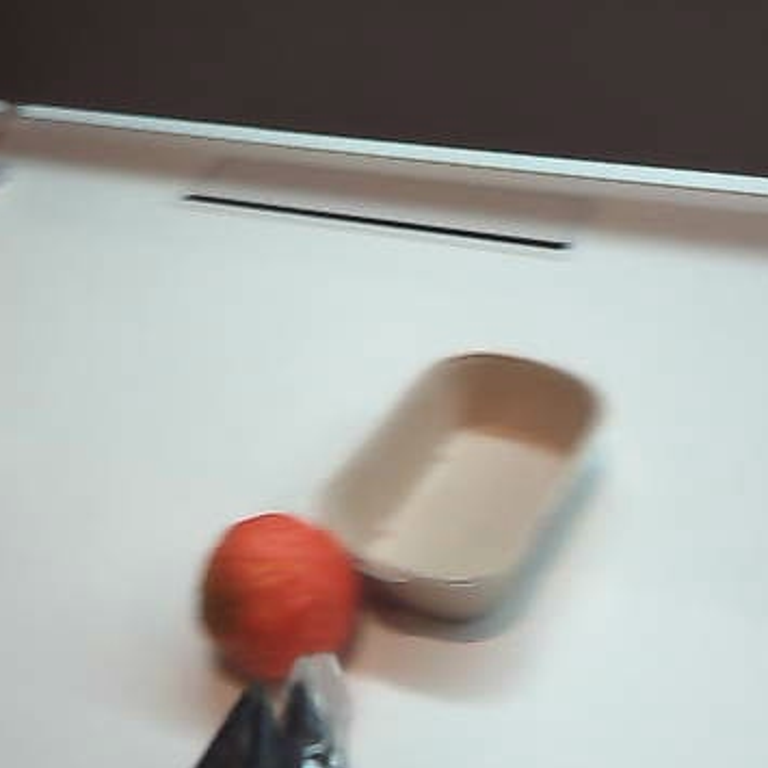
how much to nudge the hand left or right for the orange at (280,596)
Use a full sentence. The left/right gap between the gripper fingers and the orange at (280,596) measures 0.039 m left.
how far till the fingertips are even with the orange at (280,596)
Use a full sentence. Looking down the gripper's axis, the fingertips are behind the orange at (280,596) by 0.247 m.
